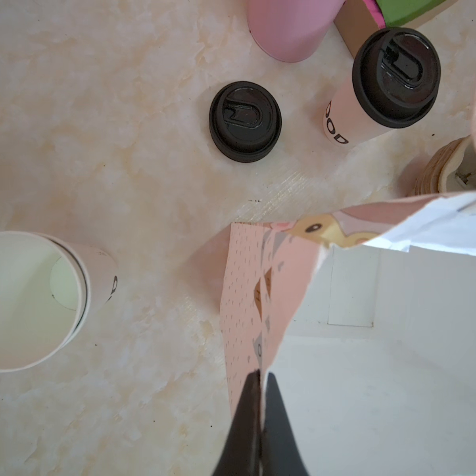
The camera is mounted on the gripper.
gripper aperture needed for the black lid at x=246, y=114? 3.4 in.
